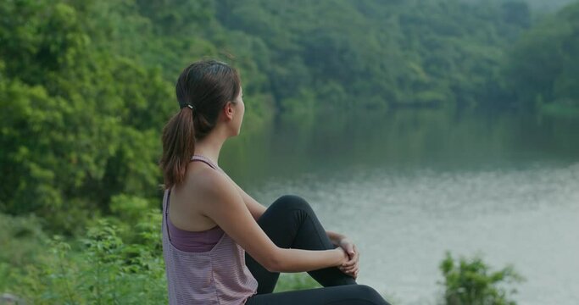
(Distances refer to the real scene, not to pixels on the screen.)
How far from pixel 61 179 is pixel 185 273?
12.4m

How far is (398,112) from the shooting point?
6444 centimetres

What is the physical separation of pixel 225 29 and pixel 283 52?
5810 mm

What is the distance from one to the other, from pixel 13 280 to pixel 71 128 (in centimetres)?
860

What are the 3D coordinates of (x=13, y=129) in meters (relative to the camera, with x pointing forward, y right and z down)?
(13.10, -4.65, -0.39)

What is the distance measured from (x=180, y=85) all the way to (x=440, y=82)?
69.1 m

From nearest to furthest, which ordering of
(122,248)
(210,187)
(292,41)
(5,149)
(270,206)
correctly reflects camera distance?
(210,187) < (270,206) < (122,248) < (5,149) < (292,41)

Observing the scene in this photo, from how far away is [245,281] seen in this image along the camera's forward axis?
2.31 m

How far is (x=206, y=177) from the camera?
85.4 inches

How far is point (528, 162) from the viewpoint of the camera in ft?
106

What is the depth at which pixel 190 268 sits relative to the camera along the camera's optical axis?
2242 millimetres

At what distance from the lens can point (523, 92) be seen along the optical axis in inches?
2542

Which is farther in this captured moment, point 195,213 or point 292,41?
point 292,41

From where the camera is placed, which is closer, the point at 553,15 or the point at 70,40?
the point at 70,40

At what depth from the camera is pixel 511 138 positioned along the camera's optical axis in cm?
4159

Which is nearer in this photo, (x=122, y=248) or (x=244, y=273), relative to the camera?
(x=244, y=273)

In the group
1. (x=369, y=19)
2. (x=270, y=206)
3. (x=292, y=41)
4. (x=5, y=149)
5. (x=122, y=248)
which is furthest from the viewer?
(x=369, y=19)

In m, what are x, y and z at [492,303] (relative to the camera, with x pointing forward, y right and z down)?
(10.73, 2.80, 2.09)

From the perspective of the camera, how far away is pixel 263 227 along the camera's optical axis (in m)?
2.67

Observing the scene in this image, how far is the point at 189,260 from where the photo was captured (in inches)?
88.4

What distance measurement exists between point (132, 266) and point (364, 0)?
7742 cm

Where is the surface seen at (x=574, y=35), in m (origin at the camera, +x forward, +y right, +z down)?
(60.78, 22.25, -9.17)

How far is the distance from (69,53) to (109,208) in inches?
139
